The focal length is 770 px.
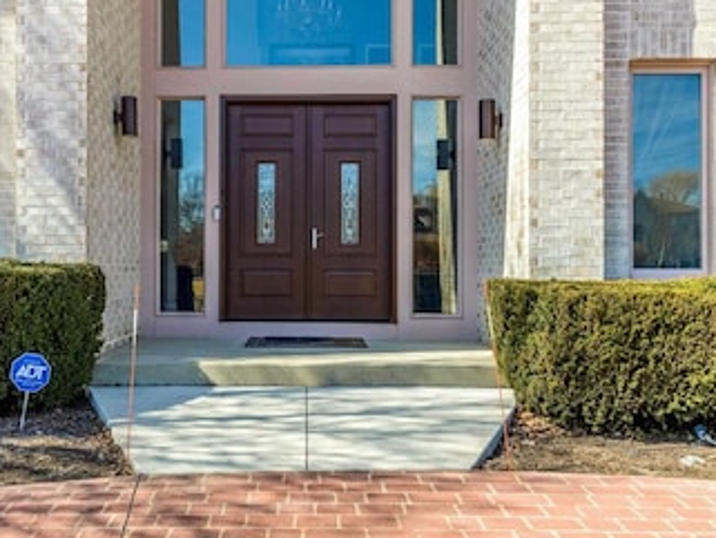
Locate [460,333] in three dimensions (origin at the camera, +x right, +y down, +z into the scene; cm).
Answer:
(108, 68, 841)

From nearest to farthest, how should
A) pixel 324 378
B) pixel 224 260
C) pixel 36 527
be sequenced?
1. pixel 36 527
2. pixel 324 378
3. pixel 224 260

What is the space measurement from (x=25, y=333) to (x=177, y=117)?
3.59 m

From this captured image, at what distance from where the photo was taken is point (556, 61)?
6783 millimetres

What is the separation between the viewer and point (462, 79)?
8.42m

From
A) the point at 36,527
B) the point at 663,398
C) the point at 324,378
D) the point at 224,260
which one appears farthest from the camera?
the point at 224,260

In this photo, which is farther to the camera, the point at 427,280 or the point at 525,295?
the point at 427,280

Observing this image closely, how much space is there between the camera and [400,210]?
845 centimetres

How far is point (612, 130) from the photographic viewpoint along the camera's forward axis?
7155 mm

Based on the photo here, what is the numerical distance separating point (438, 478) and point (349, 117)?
190 inches

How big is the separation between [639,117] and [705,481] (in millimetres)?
3724

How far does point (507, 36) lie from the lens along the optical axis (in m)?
7.33

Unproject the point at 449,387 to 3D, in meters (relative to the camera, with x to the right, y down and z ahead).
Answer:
(0.74, 0.97, 6.57)

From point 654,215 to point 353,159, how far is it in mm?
3087

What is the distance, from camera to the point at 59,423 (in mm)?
5489

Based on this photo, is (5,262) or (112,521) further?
(5,262)

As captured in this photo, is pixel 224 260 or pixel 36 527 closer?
pixel 36 527

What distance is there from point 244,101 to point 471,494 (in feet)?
17.6

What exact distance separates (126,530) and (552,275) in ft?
14.1

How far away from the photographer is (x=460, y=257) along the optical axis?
27.7 ft

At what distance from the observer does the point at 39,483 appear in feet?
14.5

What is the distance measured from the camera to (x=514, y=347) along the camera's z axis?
607 cm

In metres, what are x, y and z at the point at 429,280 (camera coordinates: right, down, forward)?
(0.76, 0.11, 8.49)
